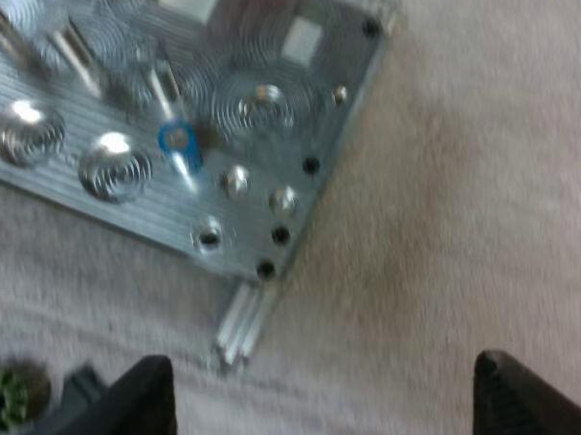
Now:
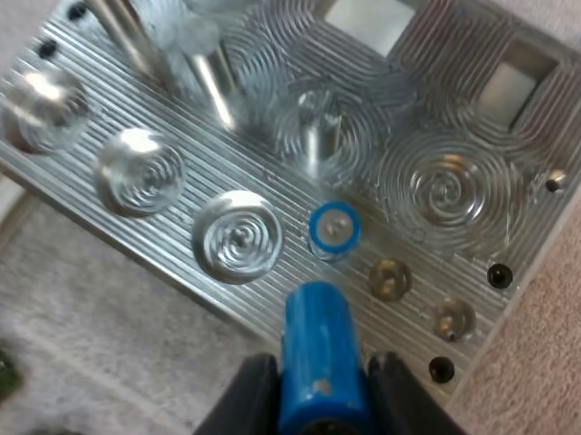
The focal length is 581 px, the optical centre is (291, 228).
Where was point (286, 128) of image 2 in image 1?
[137, 83]
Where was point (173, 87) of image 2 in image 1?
[44, 65]
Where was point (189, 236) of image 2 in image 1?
[76, 174]
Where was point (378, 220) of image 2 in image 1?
[219, 140]
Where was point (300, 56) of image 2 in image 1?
[140, 29]
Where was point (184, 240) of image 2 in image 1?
[73, 178]
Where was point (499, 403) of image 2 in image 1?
[342, 270]
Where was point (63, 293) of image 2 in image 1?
out of view
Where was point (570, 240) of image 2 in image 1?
[374, 142]
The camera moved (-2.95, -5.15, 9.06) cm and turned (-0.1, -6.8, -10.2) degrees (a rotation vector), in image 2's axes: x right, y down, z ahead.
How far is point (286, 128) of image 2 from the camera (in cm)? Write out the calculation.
Same point in image 1: (137, 83)
Lens distortion: small
With the camera's turn undone = (137, 83) rotated by (0.1, 6.8, 10.2) degrees = (236, 67)
Shift in y = 67 - 128 = -61 px
Pixels from centre = 67 - 228 = -161 px
Depth = (focal length * move down - pixels from centre * move ahead) / shift = (581 * (-5.15) - (-161) * 9.06) / (-61) = (-2992.15 - (-1458.66)) / (-61) = -1533.49 / (-61) = 25.1 cm
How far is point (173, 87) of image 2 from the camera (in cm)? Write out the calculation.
Same point in image 1: (44, 65)
Lens distortion: small
With the camera's turn undone = (44, 65) rotated by (0.1, 6.8, 10.2) degrees = (152, 37)
Shift in y = 37 - 87 = -50 px
Pixels from centre = 37 - 228 = -191 px
Depth = (focal length * move down - pixels from centre * move ahead) / shift = (581 * (-5.15) - (-191) * 9.06) / (-50) = (-2992.15 - (-1730.46)) / (-50) = -1261.69 / (-50) = 25.2 cm
